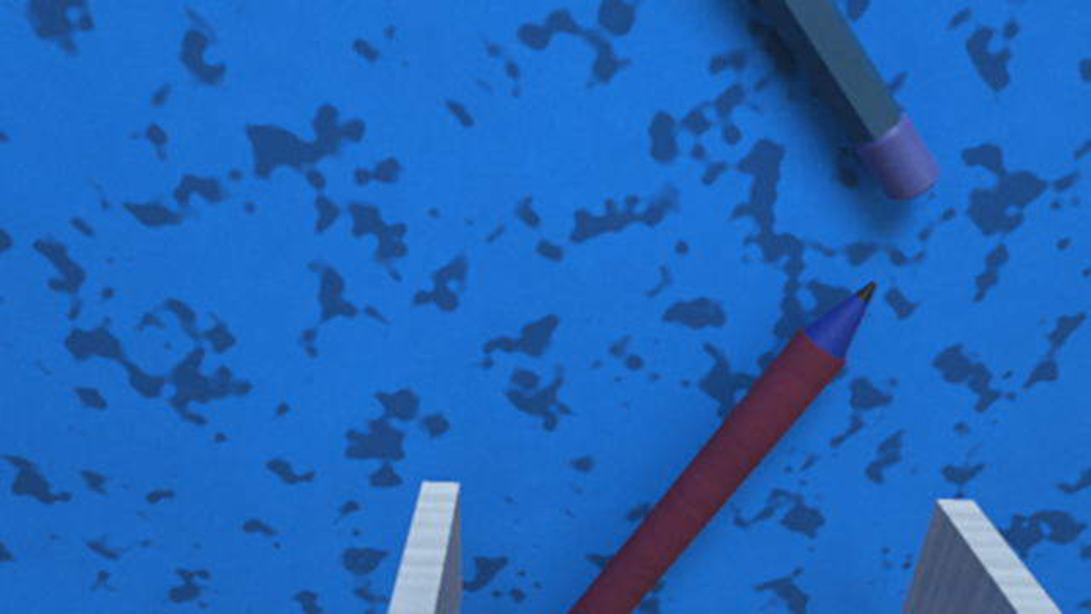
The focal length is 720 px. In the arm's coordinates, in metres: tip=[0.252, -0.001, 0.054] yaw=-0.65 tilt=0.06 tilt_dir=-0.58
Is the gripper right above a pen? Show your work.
Pen: pixel (727, 457)
Going straight down, the gripper lands at: (656, 439)
Gap right in the picture ≈ 0.012 m
Gap up in the picture ≈ 0.002 m
Picture right, in the arm's axes = (cos(yaw), sin(yaw)) = (cos(-0.65), sin(-0.65)) = (0.796, -0.605)
Picture up, in the arm's axes = (-sin(yaw), cos(yaw)) = (0.605, 0.796)
Move = gap right × picture right + gap up × picture up = 0.012 × (0.796, -0.605) + 0.002 × (0.605, 0.796) = (0.011, -0.006) m
Target = tip + move = (0.252, -0.001) + (0.011, -0.006) = (0.263, -0.007) m
Distance to move = √(0.011² + (-0.006)²) = 0.013 m
Lined up (within 0.02 m)? 0.013 < 0.02, so yes
